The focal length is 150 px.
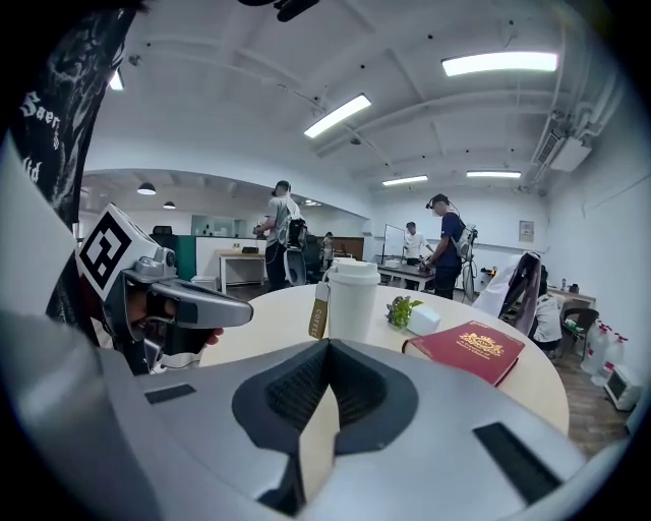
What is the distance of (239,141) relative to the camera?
7.861ft

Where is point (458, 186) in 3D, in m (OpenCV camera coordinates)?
(3.853, -2.265, 3.506)

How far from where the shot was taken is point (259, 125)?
2.546 metres

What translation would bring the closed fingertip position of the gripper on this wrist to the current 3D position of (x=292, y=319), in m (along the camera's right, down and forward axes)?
(-0.101, 0.115, 0.332)

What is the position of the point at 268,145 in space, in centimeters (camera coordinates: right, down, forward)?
(-134.0, -260.4, 279.0)

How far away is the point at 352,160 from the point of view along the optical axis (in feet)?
12.757

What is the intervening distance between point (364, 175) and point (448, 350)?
5.241m

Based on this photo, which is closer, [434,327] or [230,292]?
[434,327]

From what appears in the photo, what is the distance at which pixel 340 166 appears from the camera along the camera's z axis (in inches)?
167.97

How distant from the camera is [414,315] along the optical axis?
15.18 inches

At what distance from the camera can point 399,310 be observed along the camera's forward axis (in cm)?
42.3

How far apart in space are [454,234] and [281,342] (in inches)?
71.87

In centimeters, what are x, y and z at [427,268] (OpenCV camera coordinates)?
(119.6, 6.5, 167.6)

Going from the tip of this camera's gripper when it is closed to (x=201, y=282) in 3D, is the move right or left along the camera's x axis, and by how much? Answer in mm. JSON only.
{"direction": "left", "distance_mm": 2128}

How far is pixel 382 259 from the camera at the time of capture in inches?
169.36

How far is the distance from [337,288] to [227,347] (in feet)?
0.869

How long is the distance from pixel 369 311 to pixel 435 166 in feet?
16.288

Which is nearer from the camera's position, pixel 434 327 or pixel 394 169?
pixel 434 327

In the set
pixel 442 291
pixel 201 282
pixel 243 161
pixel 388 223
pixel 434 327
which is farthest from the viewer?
pixel 388 223

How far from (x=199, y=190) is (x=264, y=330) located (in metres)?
7.883

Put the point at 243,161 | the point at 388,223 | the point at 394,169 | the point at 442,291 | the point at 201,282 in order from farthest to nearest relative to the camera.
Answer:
1. the point at 388,223
2. the point at 394,169
3. the point at 243,161
4. the point at 201,282
5. the point at 442,291

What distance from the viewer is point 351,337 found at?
0.795 feet

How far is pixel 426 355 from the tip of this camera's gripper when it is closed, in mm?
244

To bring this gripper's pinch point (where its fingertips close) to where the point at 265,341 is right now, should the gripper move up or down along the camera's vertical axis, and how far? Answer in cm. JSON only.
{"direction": "down", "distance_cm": 12.6}

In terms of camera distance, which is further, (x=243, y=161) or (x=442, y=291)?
(x=243, y=161)

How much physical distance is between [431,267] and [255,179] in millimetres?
3435

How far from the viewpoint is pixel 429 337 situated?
28.1 centimetres
